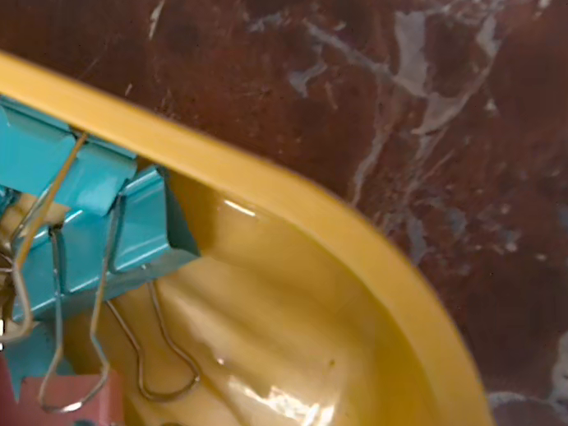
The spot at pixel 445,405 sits 3.3 in from the camera.
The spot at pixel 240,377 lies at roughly 6.1 in from the camera.
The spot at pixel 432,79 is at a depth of 5.6 in.
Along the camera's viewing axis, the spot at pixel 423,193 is 5.7 in out.
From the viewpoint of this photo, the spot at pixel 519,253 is 5.7 in away.
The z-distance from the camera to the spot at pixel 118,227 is 5.4 in.
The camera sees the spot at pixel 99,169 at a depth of 5.2 in.
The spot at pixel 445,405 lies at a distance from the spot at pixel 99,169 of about 3.5 in.
